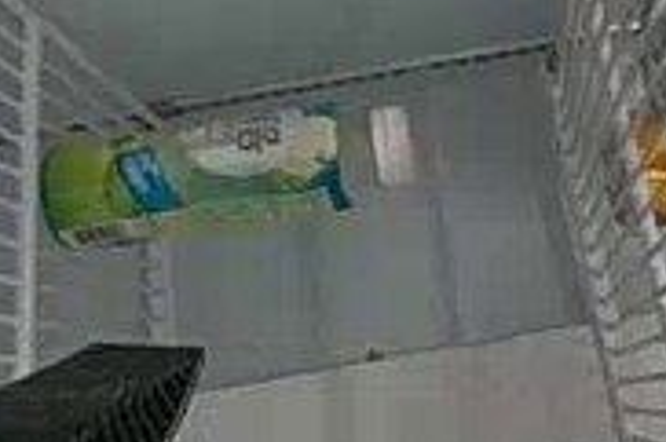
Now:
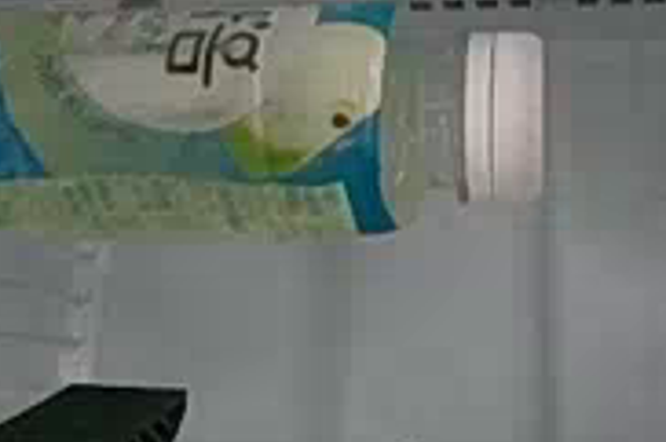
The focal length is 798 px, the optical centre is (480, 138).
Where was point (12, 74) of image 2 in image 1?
[167, 162]
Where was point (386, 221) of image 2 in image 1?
[347, 202]
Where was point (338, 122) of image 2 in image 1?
[319, 160]
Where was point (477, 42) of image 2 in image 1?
[375, 115]
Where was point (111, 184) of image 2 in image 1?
[215, 206]
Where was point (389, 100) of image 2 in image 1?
[341, 147]
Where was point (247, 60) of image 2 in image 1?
[275, 139]
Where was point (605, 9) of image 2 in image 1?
[454, 68]
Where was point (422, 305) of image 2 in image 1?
[368, 263]
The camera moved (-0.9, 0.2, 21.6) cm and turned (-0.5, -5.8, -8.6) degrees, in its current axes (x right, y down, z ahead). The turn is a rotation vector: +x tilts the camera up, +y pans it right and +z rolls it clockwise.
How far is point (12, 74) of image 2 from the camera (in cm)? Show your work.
Same point in image 1: (167, 162)
Lens distortion: small
Without the rotation = (167, 162) rotated by (0.5, 5.8, 8.6) degrees = (257, 115)
Parallax in x = 257 - 12 = 245 px
Pixels from centre = 257 - 480 = -223 px
Depth = (focal length * move right - pixels from centre * move ahead) / parallax = (798 * (-0.9) - (-223) * 21.6) / 245 = (-718.2 - (-4816.8)) / 245 = 4098.6 / 245 = 16.7 cm
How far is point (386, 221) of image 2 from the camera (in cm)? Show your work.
Same point in image 1: (347, 202)
Lens distortion: small
Without the rotation = (347, 202) rotated by (0.5, 5.8, 8.6) degrees = (421, 180)
Parallax in y = 180 - 221 = -41 px
Pixels from centre = 180 - 138 = 42 px
Depth = (focal length * move down - pixels from centre * move ahead) / parallax = (798 * 0.2 - 42 * 21.6) / (-41) = (159.6 - 907.2) / (-41) = -747.6 / (-41) = 18.2 cm
